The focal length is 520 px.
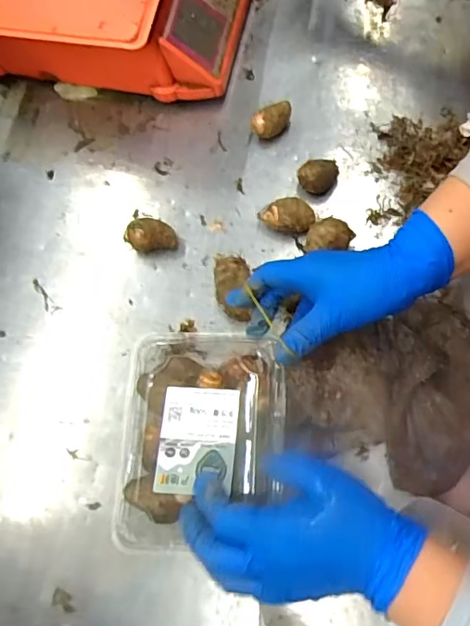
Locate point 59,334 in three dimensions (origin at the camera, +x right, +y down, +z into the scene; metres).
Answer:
(-0.168, 0.016, 0.558)

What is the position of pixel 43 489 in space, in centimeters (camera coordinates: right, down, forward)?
(-16.8, 15.5, 52.5)

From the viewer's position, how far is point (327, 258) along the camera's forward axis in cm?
38.9

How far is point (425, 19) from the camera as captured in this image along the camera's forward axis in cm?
57.6

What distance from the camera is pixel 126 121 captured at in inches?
23.78

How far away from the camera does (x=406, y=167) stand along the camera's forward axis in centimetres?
52.9

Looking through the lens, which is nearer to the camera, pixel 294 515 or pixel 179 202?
pixel 294 515

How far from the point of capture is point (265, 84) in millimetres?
581

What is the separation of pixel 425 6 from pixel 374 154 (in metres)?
0.224

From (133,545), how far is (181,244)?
0.282 meters

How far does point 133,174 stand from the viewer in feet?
1.934

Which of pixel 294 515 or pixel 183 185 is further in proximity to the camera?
pixel 183 185

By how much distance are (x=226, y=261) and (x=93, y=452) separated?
0.216 m

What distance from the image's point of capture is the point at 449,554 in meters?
0.320

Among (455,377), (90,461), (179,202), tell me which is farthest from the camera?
(179,202)

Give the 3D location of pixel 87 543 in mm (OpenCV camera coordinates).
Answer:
(-123, 199, 507)

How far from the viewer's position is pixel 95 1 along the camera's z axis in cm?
50.2

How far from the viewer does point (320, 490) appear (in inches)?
13.75

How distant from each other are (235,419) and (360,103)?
379 millimetres

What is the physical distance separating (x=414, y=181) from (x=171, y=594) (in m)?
0.453

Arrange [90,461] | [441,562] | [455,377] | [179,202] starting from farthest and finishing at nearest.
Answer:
[179,202]
[90,461]
[455,377]
[441,562]

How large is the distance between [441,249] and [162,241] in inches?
11.54

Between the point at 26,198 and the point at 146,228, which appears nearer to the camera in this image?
the point at 146,228
